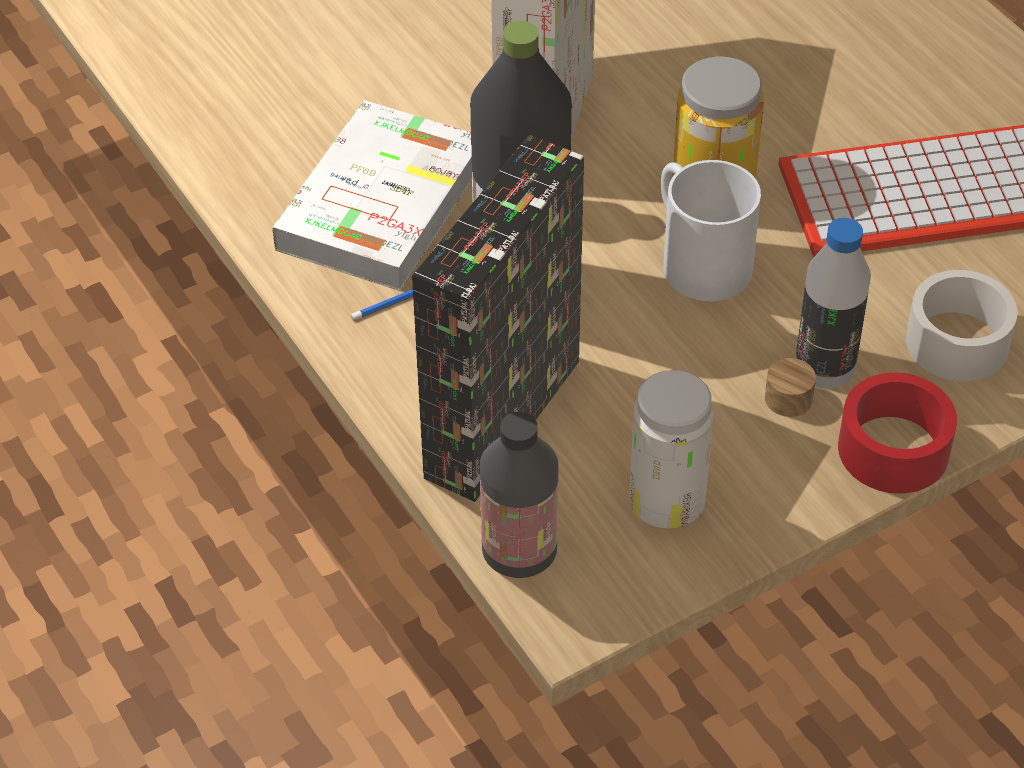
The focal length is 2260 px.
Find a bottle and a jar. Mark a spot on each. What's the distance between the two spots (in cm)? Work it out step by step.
Bottle: at (834, 305), depth ≈ 196.2 cm
Jar: at (719, 113), depth ≈ 207.9 cm
Difference in the image plane ≈ 20.1 cm
Depth difference = 207.9 - 196.2 = 11.7 cm
Total distance = √(difference in the image plane² + depth difference²) = √(20.1² + 11.7²) = 23.3 cm
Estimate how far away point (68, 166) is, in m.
3.25
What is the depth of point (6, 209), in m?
3.20
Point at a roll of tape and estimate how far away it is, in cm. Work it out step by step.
Pixel: (965, 300)
Opposite edges: (948, 379), (973, 271)
Span in the image = √((973 - 948)² + (379 - 271)²) = 111 px
Real span ≈ 10.5 cm
Depth = focal length × real span / span in the image = 2260 × 10.5 / 111 = 213.8 cm
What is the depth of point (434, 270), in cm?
178.6
